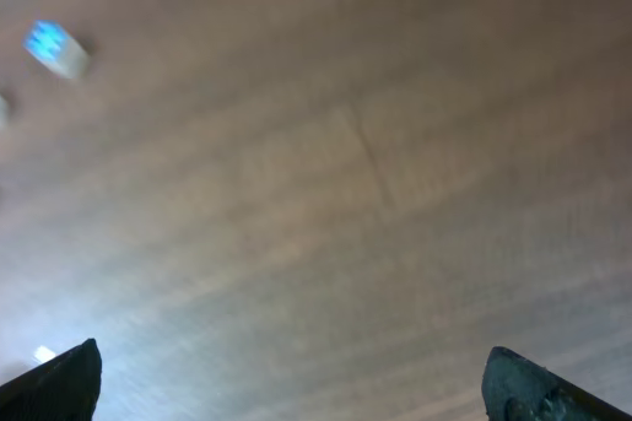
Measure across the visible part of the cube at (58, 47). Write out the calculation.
Actual size: about 3.6 cm
Opposite edges: (44, 64), (70, 36)
Apparent size = sqrt((70 - 44)^2 + (64 - 36)^2) = 38 px
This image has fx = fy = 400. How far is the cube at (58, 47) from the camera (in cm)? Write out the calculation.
Depth = focal length * actual size / apparent size = 400 * 3.6 / 38 = 37.9 cm
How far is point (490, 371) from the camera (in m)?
0.092
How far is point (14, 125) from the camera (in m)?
0.388
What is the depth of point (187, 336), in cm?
28.7
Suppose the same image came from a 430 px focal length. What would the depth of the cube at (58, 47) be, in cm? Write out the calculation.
Depth = focal length * actual size / apparent size = 430 * 3.6 / 38 = 40.7 cm
